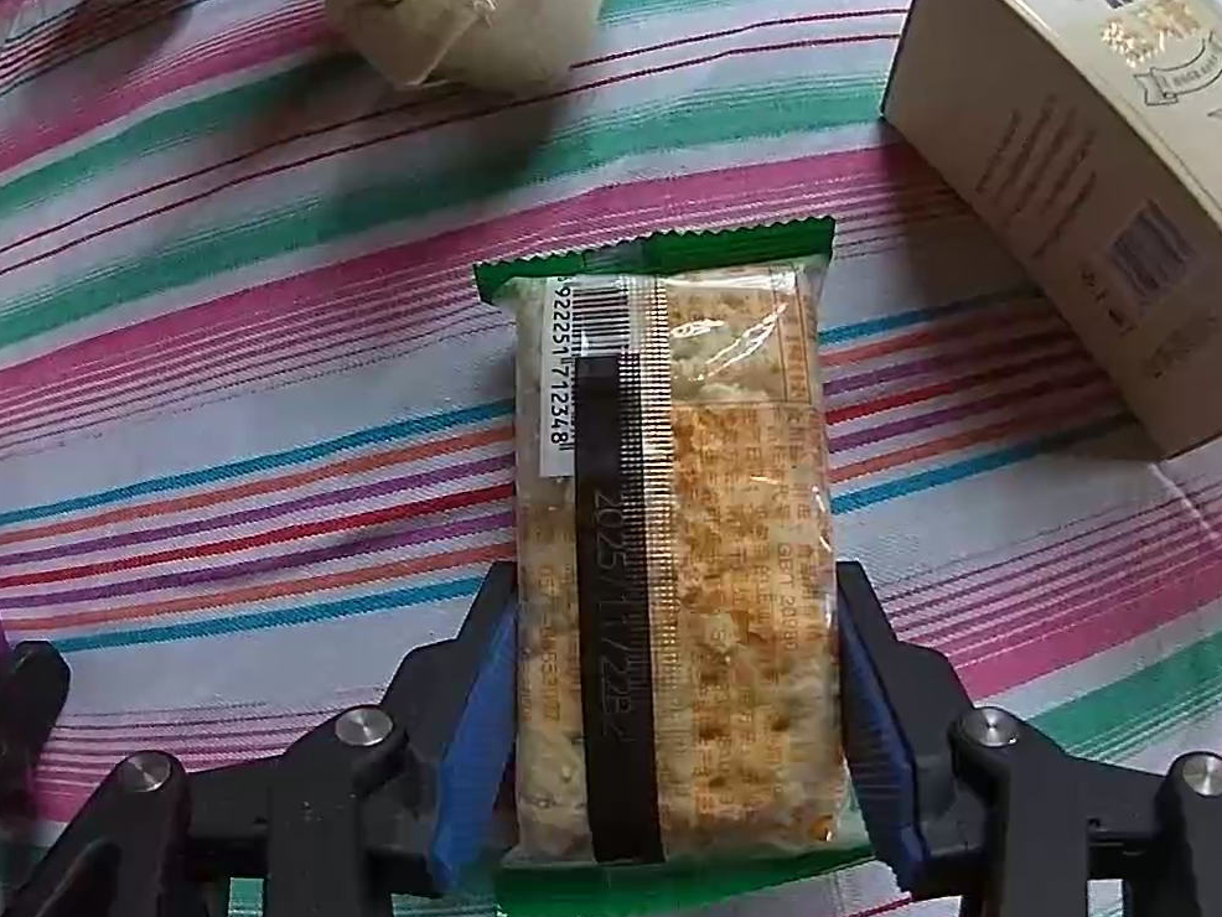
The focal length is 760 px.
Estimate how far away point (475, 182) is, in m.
0.152
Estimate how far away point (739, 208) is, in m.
0.148
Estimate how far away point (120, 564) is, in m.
0.124
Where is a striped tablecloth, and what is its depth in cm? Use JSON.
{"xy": [196, 283], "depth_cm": 14.6}
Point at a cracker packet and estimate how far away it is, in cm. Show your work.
Position in the image: (673, 543)
Edge pixels: (518, 559), (833, 548)
Apparent size = sqrt((833 - 518)^2 + (559 - 548)^2) = 315 px
Physical size ≈ 4.5 cm
Distance = focal length * physical size / apparent size = 760 * 4.5 / 315 = 10.9 cm
